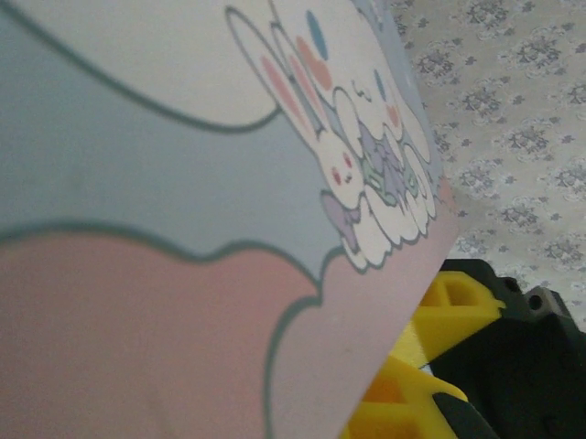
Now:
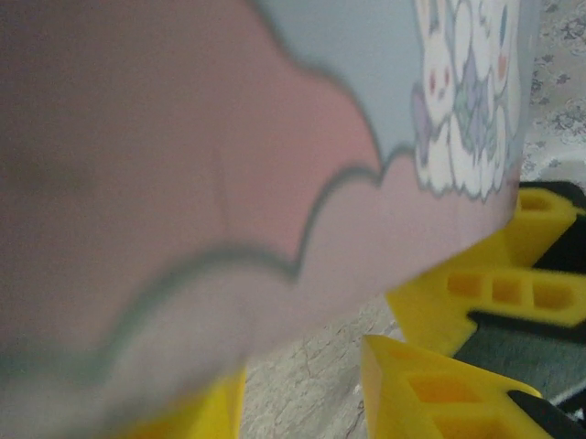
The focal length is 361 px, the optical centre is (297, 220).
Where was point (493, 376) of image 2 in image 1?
on the gripper
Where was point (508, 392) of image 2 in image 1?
on the gripper
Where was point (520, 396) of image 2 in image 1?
on the gripper
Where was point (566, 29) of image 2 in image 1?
[421, 64]
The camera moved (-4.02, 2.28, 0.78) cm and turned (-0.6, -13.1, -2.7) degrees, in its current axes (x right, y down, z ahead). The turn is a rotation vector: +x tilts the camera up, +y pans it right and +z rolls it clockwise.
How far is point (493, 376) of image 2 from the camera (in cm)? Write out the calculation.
Same point in image 1: it moves with the camera, so can't triangulate
Estimated depth: about 6.7 cm
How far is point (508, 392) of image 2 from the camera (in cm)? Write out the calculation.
Same point in image 1: it moves with the camera, so can't triangulate
Estimated depth: about 6.1 cm
